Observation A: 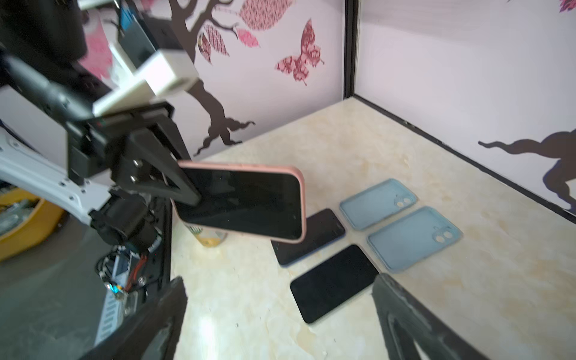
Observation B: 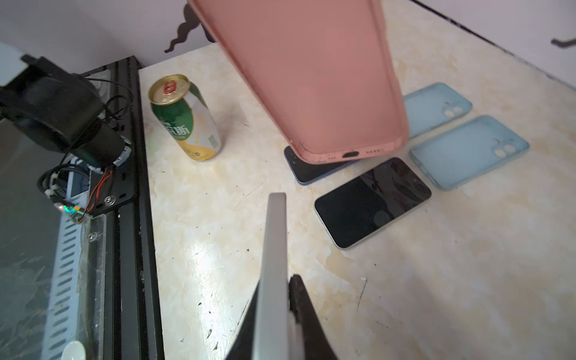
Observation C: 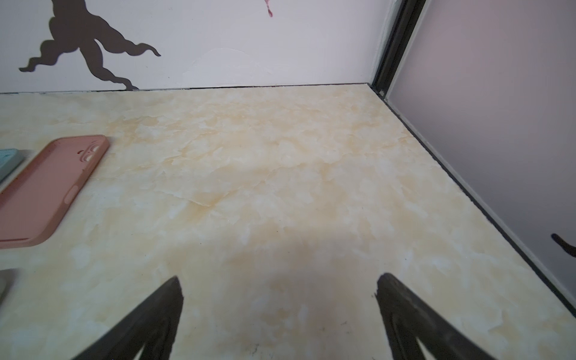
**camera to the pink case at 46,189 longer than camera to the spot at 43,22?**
no

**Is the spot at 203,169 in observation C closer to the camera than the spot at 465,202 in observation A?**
yes

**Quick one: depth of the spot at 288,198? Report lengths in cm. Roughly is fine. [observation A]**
18 cm

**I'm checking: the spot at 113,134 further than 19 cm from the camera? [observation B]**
yes

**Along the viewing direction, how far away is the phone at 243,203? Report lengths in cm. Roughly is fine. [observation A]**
19 cm

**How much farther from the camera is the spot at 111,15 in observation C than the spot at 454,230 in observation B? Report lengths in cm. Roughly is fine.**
11 cm

